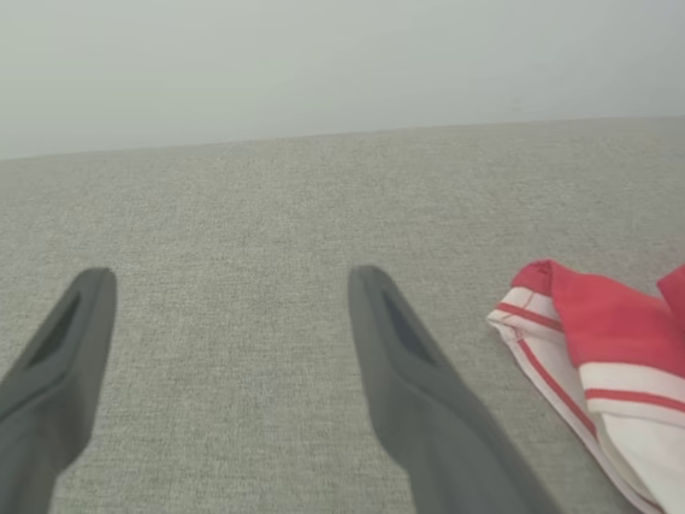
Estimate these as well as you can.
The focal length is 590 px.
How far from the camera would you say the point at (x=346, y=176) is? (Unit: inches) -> Its depth is about 15.8 in.
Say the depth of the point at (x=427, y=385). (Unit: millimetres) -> It's roughly 82 mm from the lens.
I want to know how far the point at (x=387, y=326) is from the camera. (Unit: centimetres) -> The depth is 9.3 cm.
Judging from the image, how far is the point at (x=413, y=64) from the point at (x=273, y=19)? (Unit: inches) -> 6.1 in or so.
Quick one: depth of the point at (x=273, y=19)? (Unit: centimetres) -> About 59.8 cm from the camera.
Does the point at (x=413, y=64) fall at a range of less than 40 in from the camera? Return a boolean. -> True
